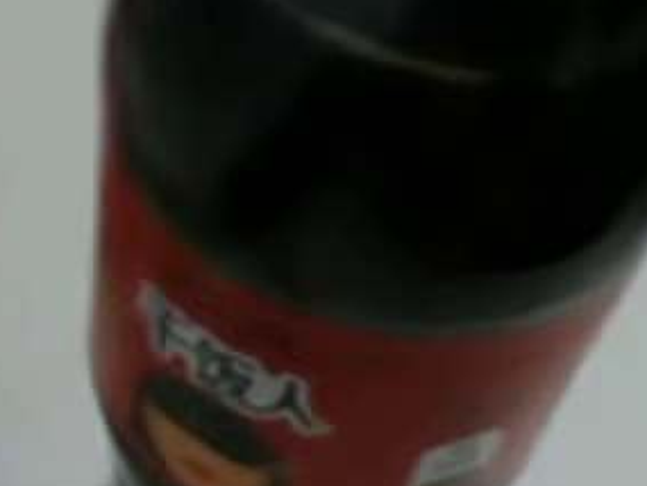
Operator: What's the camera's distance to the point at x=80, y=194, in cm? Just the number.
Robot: 33.9
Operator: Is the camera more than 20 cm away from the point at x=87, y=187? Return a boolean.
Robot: true
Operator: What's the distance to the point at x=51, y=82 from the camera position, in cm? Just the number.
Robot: 36.0
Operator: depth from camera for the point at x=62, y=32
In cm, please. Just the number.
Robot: 37.1
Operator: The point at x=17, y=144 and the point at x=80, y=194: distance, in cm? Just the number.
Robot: 2.2
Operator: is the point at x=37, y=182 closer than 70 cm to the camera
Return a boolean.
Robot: true
